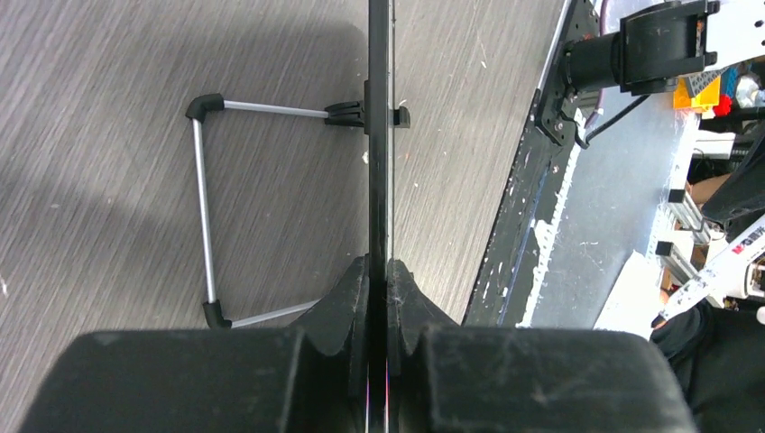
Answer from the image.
Operator: Work out how far the gripper fingertips are from the marker at [744, 248]. In cm, please.
Robot: 15.9 centimetres, roughly.
